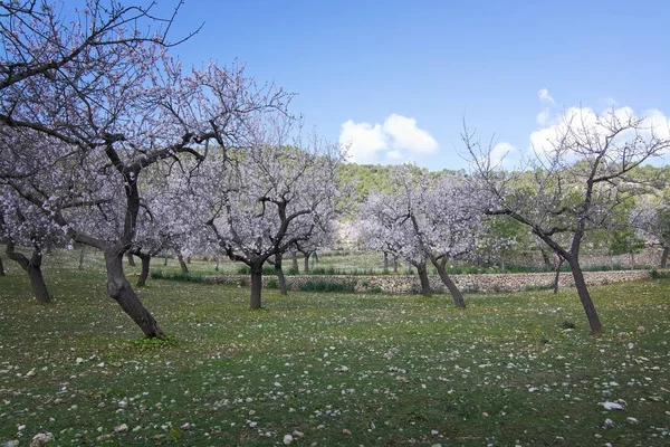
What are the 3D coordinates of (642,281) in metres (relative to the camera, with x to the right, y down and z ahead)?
(21.75, 4.07, 35.69)

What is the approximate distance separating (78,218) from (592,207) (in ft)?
57.0

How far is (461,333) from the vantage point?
1602 cm

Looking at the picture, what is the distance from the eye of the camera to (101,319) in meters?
18.6

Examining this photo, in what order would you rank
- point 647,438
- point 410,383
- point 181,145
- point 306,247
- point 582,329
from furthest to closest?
1. point 306,247
2. point 582,329
3. point 181,145
4. point 410,383
5. point 647,438

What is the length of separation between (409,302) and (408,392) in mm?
20936

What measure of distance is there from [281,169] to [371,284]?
14872 millimetres

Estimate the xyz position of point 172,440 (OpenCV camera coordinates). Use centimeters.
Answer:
(-213, 284, 661)

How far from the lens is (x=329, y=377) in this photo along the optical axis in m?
10.0

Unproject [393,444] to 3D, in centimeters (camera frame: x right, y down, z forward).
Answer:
(77, 289, 662)

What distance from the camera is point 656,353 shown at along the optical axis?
12234mm

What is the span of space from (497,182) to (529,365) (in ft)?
24.6

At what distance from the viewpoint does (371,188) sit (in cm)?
6538

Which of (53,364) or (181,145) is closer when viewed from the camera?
(53,364)

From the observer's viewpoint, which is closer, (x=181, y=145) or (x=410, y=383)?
(x=410, y=383)

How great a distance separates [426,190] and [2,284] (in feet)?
91.4

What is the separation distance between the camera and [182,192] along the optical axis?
1598cm

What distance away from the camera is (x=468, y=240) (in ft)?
96.2

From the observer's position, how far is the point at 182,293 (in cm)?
3105

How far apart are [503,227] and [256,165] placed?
31.5 metres

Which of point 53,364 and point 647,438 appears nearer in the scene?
point 647,438

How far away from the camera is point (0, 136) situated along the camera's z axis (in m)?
8.74

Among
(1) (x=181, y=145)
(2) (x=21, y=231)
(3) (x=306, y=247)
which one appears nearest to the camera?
(1) (x=181, y=145)
